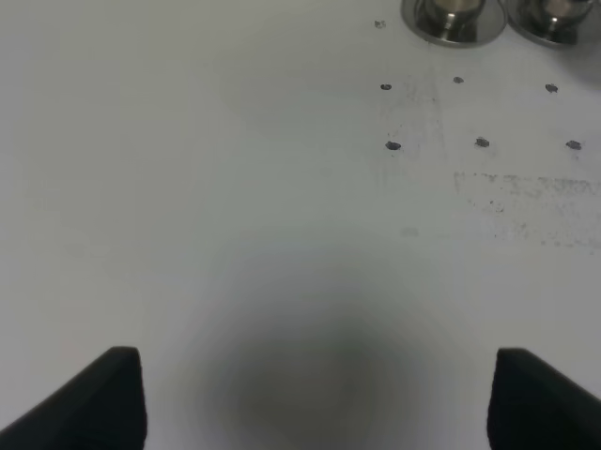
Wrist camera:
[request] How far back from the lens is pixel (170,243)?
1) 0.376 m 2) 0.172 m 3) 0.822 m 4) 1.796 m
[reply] 1
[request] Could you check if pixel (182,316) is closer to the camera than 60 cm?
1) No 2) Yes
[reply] 2
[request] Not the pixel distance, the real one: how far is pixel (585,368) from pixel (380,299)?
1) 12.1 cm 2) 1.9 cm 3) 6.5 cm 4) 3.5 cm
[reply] 1
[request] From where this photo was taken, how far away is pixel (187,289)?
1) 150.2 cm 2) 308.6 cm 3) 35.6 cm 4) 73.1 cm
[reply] 3
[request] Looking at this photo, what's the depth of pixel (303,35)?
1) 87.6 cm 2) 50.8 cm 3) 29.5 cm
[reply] 2
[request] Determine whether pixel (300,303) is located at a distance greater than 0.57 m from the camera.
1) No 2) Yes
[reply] 1
